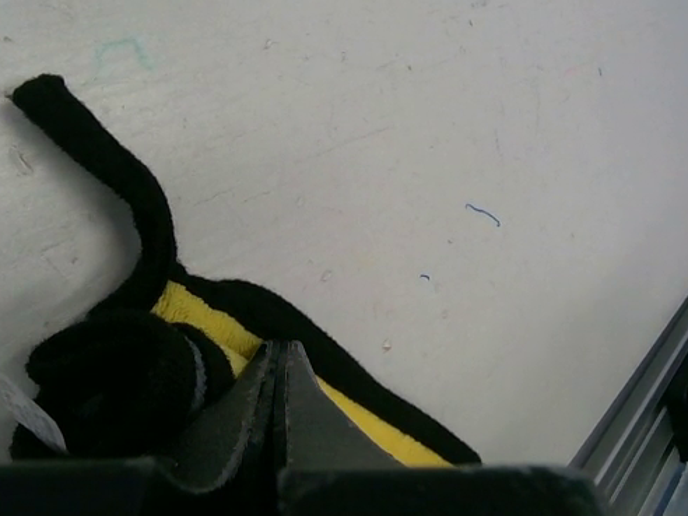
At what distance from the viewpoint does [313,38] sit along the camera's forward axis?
0.172 meters

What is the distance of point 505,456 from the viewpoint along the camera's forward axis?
0.759 ft

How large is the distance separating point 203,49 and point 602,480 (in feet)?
0.890

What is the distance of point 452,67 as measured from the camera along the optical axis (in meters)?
0.217

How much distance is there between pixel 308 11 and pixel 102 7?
0.065m

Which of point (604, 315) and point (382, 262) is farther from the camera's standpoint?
point (604, 315)

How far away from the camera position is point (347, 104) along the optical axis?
0.591 feet

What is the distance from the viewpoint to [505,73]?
0.788ft

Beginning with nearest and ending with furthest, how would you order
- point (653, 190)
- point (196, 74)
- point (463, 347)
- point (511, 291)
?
point (196, 74), point (463, 347), point (511, 291), point (653, 190)

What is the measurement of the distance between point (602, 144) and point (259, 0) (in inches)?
8.44

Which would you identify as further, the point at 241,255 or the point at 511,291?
the point at 511,291

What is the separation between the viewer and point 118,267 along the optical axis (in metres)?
0.130

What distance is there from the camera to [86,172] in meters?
0.125

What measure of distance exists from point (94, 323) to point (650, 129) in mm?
341

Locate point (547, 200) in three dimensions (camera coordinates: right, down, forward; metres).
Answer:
(0.095, -0.027, 0.260)

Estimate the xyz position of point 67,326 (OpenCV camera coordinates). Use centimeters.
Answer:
(-6.4, 1.6, 12.1)

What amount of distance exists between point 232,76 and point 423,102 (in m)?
0.080

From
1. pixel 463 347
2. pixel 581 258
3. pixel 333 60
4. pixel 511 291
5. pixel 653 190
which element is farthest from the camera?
pixel 653 190

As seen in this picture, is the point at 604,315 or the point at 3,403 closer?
the point at 3,403

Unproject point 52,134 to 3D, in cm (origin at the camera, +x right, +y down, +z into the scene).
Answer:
(-6.6, -2.8, 11.9)

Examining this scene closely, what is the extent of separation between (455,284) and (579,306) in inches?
3.84

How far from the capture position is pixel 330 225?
0.174 meters

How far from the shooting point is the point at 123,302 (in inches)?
4.99
